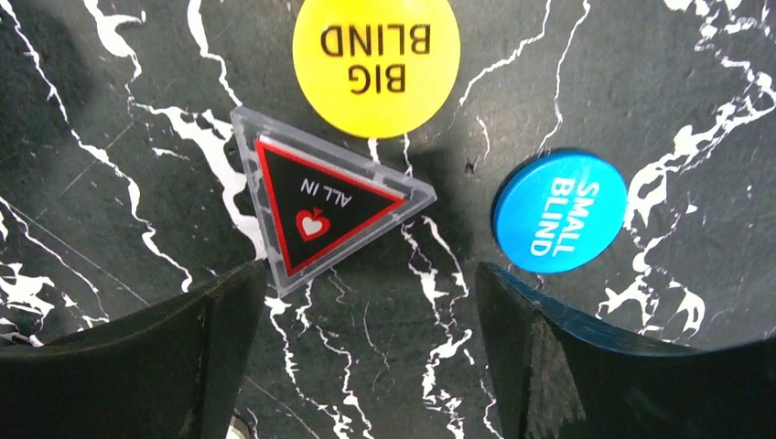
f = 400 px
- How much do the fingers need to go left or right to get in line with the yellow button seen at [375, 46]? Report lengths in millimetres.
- 4 millimeters to the right
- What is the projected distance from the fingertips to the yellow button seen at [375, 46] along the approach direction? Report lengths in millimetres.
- About 34 millimeters
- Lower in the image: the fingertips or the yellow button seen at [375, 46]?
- The fingertips
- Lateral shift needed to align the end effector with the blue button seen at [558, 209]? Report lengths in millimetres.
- 71 millimeters to the right
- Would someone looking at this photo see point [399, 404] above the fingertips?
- No
